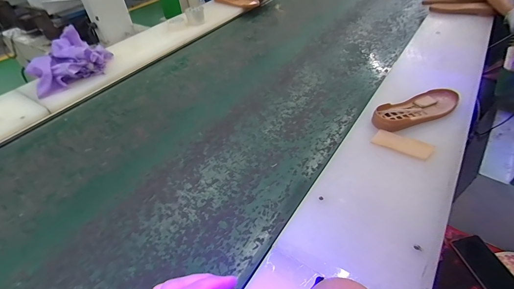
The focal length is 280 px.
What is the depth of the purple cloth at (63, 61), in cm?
102.4
